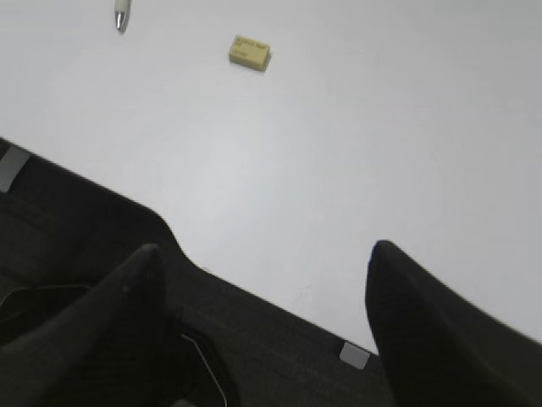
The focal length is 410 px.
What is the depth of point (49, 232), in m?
1.067
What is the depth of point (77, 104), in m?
0.352
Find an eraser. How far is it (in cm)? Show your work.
Pixel: (249, 52)
Opposite edges: (231, 47), (268, 59)
Apparent size = √((268 - 231)² + (59 - 47)²) = 39 px
True size ≈ 3.4 cm
Distance = focal length × true size / apparent size = 410 × 3.4 / 39 = 35.7 cm
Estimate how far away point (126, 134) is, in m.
0.345
